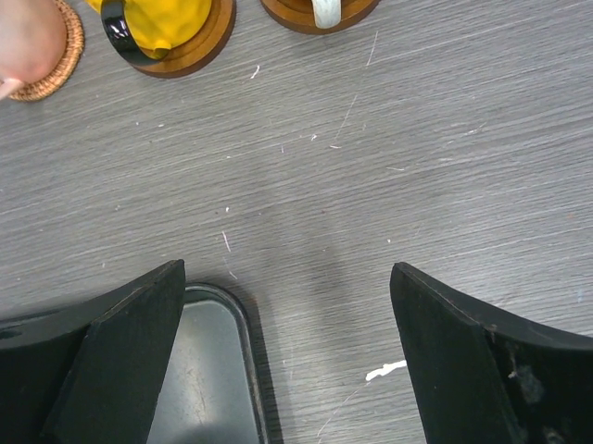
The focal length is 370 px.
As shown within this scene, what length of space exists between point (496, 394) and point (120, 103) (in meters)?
0.327

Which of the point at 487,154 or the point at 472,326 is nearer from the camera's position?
the point at 472,326

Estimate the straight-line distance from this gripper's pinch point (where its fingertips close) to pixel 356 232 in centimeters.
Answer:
12.9

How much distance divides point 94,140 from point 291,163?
0.559ft

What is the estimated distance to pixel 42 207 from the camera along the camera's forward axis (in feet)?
1.007

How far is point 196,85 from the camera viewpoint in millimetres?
295

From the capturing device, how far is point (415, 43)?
272 millimetres

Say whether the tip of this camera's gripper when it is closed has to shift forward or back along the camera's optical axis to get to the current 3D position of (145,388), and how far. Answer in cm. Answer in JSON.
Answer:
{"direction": "back", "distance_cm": 4.0}

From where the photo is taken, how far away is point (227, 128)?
0.947 feet

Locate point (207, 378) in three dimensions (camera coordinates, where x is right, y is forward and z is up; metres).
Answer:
(-0.064, 0.275, -0.116)

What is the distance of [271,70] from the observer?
0.287m

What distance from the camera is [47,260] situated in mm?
302

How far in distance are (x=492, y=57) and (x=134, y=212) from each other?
0.298 meters

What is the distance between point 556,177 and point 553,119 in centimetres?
4.1

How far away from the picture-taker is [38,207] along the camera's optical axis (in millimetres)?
307

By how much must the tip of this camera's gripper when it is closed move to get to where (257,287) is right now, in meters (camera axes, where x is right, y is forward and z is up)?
(-0.024, 0.126, -0.028)

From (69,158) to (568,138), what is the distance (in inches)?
15.23

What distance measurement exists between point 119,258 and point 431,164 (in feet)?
0.831

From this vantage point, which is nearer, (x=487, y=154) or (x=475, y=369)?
(x=475, y=369)

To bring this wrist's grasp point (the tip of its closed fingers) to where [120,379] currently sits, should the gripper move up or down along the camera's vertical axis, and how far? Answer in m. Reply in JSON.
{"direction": "down", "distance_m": 0.022}

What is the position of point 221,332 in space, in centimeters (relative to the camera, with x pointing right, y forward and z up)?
(-5.3, 27.6, -8.1)

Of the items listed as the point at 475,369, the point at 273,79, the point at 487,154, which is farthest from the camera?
the point at 273,79

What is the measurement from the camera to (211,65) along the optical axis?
0.967ft

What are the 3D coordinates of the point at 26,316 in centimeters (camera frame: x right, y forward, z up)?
(-22.1, 30.0, -7.6)

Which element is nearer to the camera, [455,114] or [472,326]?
[472,326]

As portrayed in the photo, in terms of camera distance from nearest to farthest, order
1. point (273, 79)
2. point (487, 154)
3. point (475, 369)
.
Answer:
point (475, 369) → point (487, 154) → point (273, 79)

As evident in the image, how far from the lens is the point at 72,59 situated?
12.09 inches
